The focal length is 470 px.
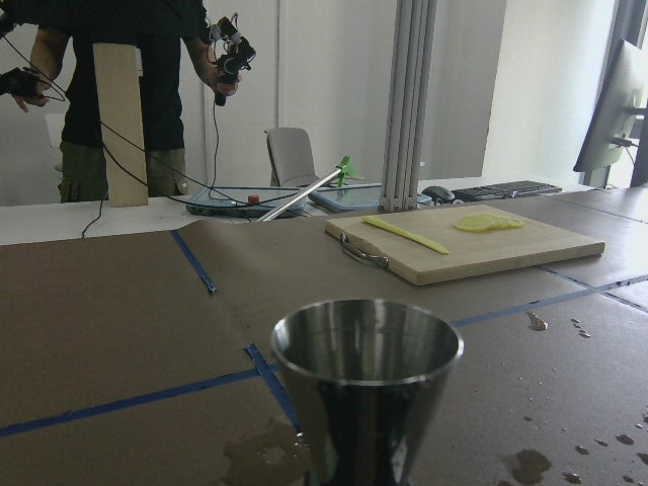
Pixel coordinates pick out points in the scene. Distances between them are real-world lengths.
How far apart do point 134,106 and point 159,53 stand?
0.45 metres

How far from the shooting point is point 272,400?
32.9 cm

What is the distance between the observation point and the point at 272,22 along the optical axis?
252.1 centimetres

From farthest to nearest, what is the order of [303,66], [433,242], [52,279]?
[303,66], [433,242], [52,279]

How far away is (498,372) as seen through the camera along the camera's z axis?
1.225 ft

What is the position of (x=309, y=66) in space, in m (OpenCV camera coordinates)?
(-0.086, -1.024, 2.686)

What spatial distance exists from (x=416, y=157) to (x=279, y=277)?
15.43 inches

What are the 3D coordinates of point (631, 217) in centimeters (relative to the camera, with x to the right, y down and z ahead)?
(57.9, -5.4, 88.5)

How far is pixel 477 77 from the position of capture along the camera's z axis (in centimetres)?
256.7

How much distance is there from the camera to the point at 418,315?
0.20m

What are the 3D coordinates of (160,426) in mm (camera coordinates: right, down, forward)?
(-104, 115, 299)

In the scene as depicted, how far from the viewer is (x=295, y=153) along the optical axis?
7.434 feet

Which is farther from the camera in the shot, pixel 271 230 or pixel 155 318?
pixel 271 230

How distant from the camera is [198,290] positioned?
50.0cm

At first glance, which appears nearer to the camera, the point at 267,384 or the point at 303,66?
the point at 267,384

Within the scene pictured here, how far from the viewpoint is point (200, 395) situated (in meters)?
0.33

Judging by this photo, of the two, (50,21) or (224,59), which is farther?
(224,59)

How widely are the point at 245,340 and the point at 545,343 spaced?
26.5 cm

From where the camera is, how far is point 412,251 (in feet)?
1.94

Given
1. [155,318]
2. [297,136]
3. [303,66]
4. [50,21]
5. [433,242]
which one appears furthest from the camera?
[303,66]

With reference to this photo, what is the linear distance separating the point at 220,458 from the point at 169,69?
1528 millimetres

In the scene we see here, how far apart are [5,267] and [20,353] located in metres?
0.21

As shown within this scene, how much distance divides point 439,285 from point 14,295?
1.474 ft
